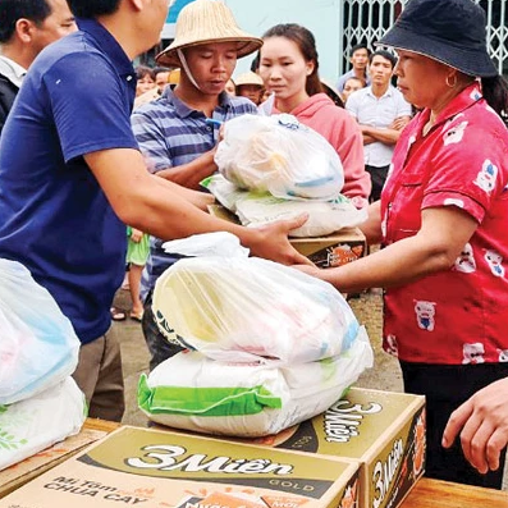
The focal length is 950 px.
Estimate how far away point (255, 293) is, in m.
1.531
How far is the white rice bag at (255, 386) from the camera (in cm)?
150.3
